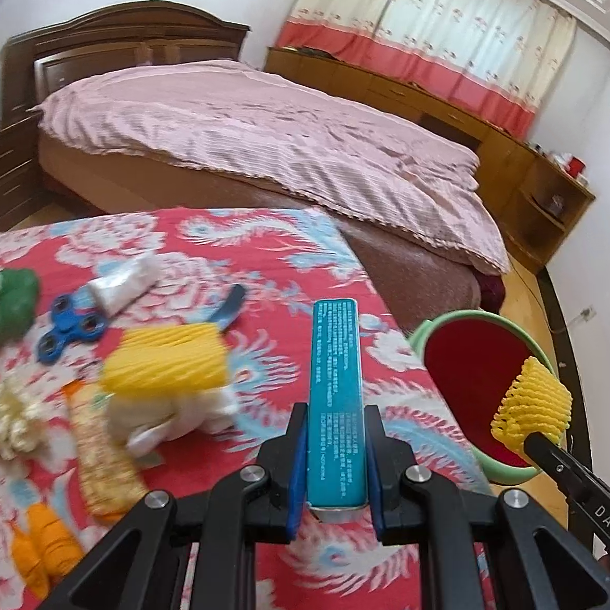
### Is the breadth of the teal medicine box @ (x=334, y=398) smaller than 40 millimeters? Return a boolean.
true

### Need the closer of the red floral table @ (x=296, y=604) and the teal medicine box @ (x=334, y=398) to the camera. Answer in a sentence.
Looking at the red floral table @ (x=296, y=604) and the teal medicine box @ (x=334, y=398), the camera sits closer to the teal medicine box.

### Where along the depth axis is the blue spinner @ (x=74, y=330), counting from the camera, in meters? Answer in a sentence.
Measured from the camera, the blue spinner @ (x=74, y=330) is 0.198 meters away.

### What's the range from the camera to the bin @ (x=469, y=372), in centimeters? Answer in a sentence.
Along the camera's viewing axis, the bin @ (x=469, y=372) is 48.7 centimeters out.

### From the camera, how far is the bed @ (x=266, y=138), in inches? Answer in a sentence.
Along the camera's viewing axis, the bed @ (x=266, y=138) is 29.0 inches out.

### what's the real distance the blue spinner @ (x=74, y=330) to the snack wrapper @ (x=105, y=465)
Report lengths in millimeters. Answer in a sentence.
A string stretched from the blue spinner @ (x=74, y=330) to the snack wrapper @ (x=105, y=465) would measure 127 millimeters.

